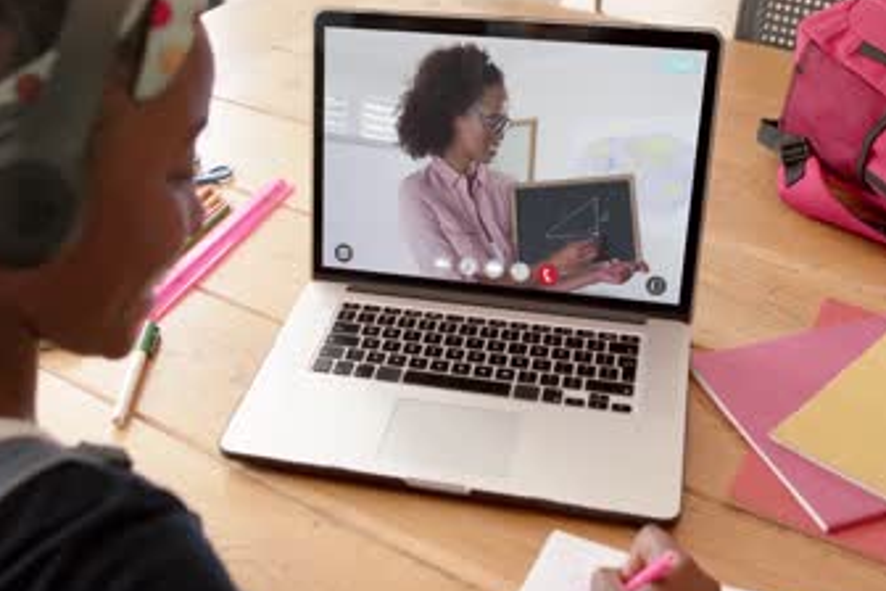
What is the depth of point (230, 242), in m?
1.109
